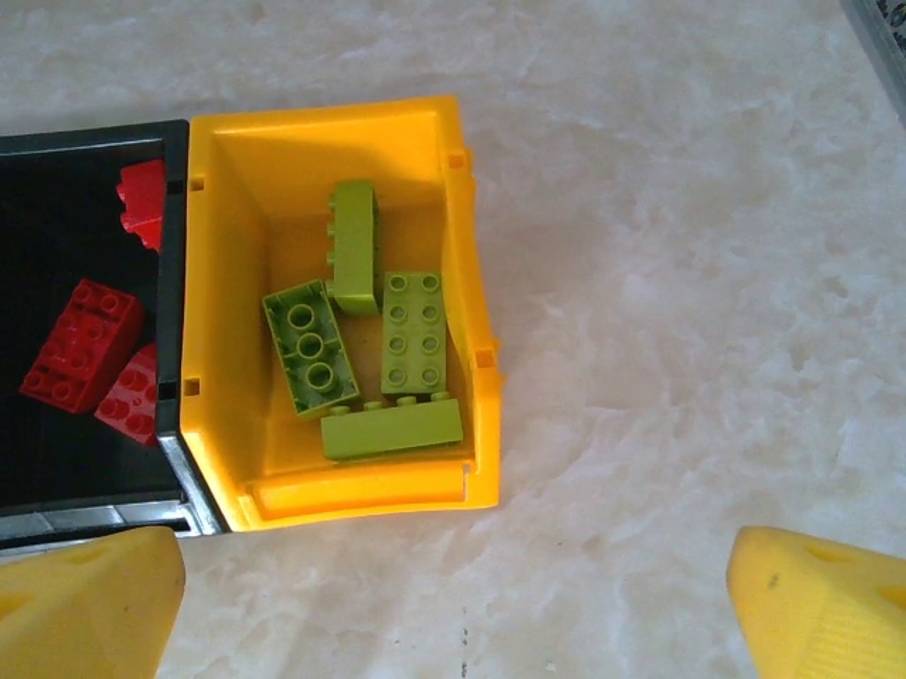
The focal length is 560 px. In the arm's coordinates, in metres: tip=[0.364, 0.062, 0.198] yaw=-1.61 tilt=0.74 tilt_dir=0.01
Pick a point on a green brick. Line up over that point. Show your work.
Green brick: at (414, 350)
Where the gripper would land: (469, 527)
Error right in the image: about -0.025 m
Error up in the image: about 0.083 m
Image right, in the arm's axes = (cos(yaw), sin(yaw)) = (cos(-1.61), sin(-1.61)) = (-0.039, -0.999)
Image up, in the arm's axes = (-sin(yaw), cos(yaw)) = (0.999, -0.039)
Move = error right * image right + error up * image up = -0.025 * (-0.039, -0.999) + 0.083 * (0.999, -0.039) = (0.084, 0.022) m
New position = tip + move = (0.364, 0.062) + (0.084, 0.022) = (0.448, 0.084) m
Length of the move = sqrt(0.084^2 + 0.022^2) = 0.087 m
Already lined up (within 0.02 m)? 0.087 >= 0.02, so no
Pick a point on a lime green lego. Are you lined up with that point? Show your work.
Lime green lego: at (300, 314)
Where the gripper would land: (469, 527)
Error right in the image: about -0.084 m
Error up in the image: about 0.104 m
Image right, in the arm's axes = (cos(yaw), sin(yaw)) = (cos(-1.61), sin(-1.61)) = (-0.039, -0.999)
Image up, in the arm's axes = (-sin(yaw), cos(yaw)) = (0.999, -0.039)
Move = error right * image right + error up * image up = -0.084 * (-0.039, -0.999) + 0.104 * (0.999, -0.039) = (0.107, 0.080) m
New position = tip + move = (0.364, 0.062) + (0.107, 0.080) = (0.471, 0.142) m
Length of the move = sqrt(0.107^2 + 0.080^2) = 0.134 m
Lined up (within 0.02 m)? 0.134 >= 0.02, so no
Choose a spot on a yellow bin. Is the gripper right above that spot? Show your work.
Yellow bin: at (265, 170)
Where the gripper would land: (469, 527)
Error right in the image: about -0.096 m
Error up in the image: about 0.165 m
Image right, in the arm's axes = (cos(yaw), sin(yaw)) = (cos(-1.61), sin(-1.61)) = (-0.039, -0.999)
Image up, in the arm's axes = (-sin(yaw), cos(yaw)) = (0.999, -0.039)
Move = error right * image right + error up * image up = -0.096 * (-0.039, -0.999) + 0.165 * (0.999, -0.039) = (0.169, 0.089) m
New position = tip + move = (0.364, 0.062) + (0.169, 0.089) = (0.533, 0.151) m
Length of the move = sqrt(0.169^2 + 0.089^2) = 0.191 m
Lined up (within 0.02 m)? 0.191 >= 0.02, so no
